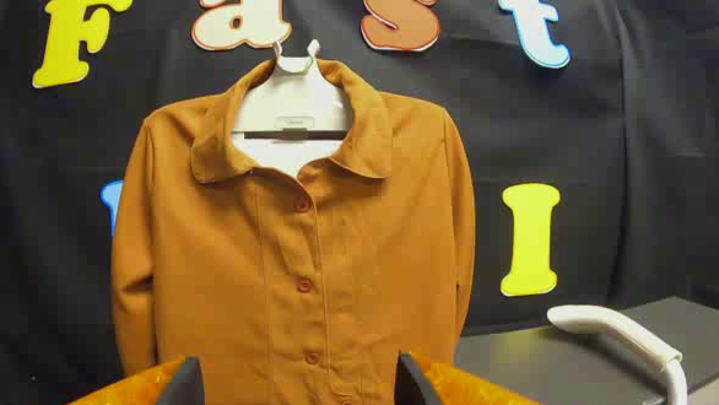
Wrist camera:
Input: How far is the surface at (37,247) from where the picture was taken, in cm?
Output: About 68.9cm
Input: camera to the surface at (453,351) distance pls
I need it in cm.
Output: About 42.2cm
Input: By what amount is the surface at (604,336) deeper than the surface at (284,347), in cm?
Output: About 9.2cm
